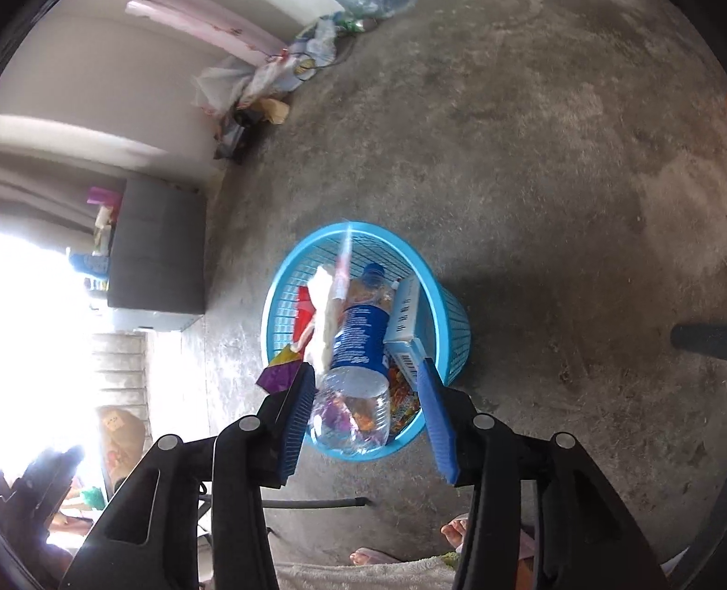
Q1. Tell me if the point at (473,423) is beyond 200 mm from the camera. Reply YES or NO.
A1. NO

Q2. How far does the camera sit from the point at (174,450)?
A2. about 61 mm

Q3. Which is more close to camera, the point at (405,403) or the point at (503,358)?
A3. the point at (405,403)

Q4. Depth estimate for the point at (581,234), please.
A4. about 317 mm

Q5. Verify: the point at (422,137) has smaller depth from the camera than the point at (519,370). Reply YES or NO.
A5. NO

